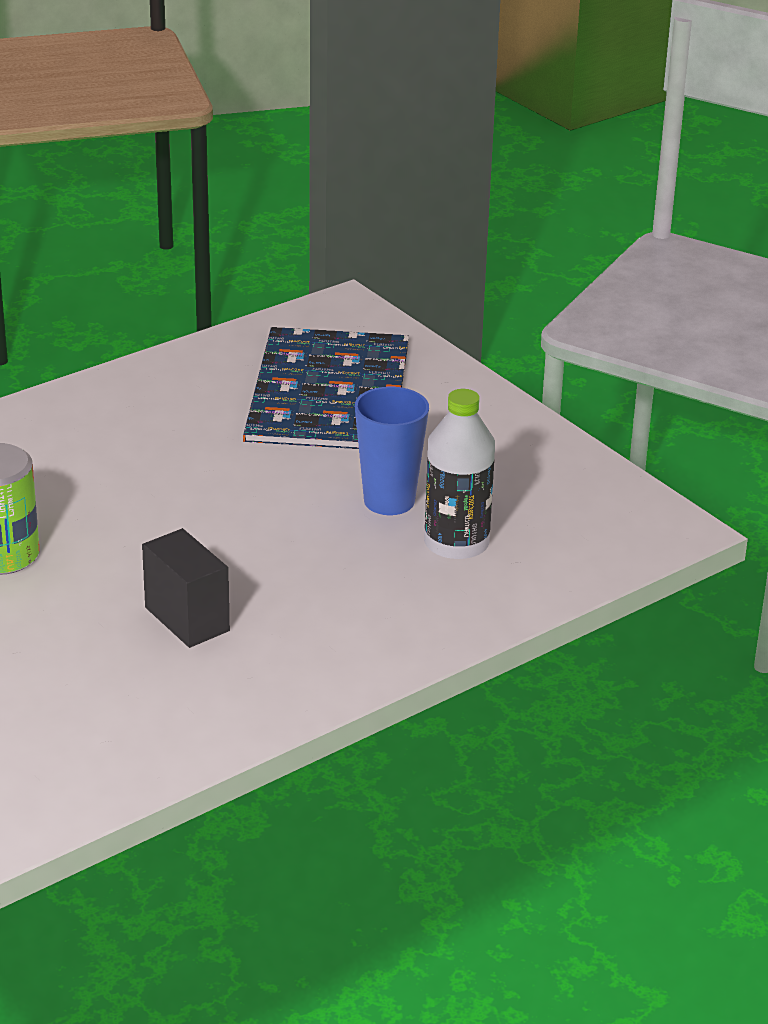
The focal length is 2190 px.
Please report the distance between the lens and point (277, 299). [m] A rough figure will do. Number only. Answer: 4.2
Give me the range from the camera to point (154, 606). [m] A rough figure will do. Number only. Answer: 2.1
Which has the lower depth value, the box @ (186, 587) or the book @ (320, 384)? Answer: box
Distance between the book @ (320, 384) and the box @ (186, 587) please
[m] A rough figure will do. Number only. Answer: 0.5
